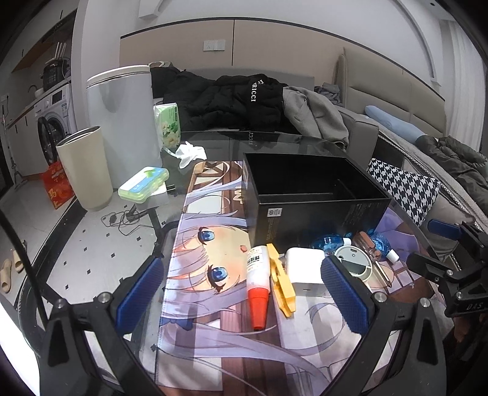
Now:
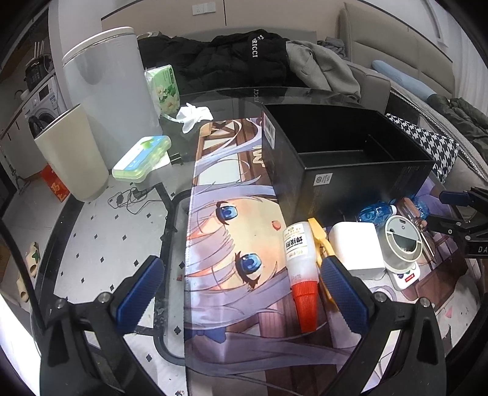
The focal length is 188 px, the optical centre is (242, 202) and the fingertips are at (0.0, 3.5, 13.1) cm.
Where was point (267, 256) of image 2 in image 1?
[232, 270]
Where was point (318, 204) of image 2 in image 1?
[273, 232]
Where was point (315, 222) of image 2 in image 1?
[271, 246]
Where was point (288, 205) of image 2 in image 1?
[252, 233]
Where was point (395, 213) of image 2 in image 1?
[347, 243]
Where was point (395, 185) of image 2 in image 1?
[346, 220]
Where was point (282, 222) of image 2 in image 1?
[248, 247]
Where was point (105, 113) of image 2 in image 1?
[118, 138]
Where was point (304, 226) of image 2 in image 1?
[262, 248]
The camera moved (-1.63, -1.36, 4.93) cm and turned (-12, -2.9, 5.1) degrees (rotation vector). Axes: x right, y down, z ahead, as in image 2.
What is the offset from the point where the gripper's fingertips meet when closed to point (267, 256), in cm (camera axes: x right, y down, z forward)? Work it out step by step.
Match in image 1: (232, 270)
Lens distortion: too large to triangulate
Depth ~ 15.0 cm
Right of the camera ~ 2.0 cm
Down from the camera ~ 4.5 cm
From the fingertips = (right, down, depth) - fingertips = (2.0, 4.5, 15.0) - (0.0, 3.5, 13.1) = (2.0, 1.0, 1.9) cm
Between the fingers? no
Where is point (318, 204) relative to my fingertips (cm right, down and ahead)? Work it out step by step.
Match in image 1: (273, 232)
Lens distortion: too large to triangulate
Depth ~ 13.6 cm
Right of the camera ~ 5.8 cm
Down from the camera ~ 0.1 cm
From the fingertips = (right, down, depth) - fingertips = (5.8, 0.1, 13.6) - (0.0, 3.5, 13.1) = (5.8, -3.4, 0.5) cm
Between the fingers? no
